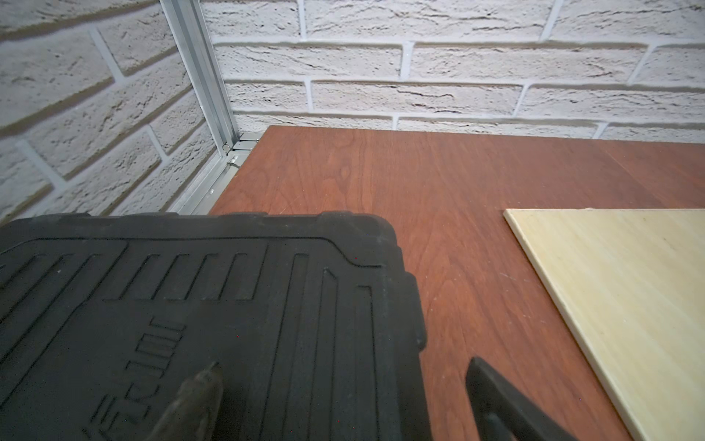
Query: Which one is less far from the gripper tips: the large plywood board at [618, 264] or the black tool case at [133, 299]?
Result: black tool case
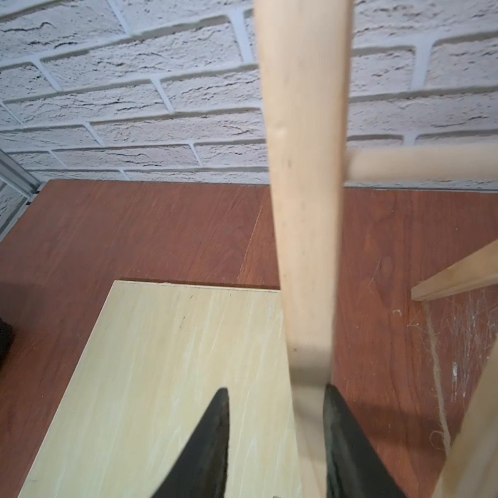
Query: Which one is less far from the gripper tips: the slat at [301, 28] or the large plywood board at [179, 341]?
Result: slat
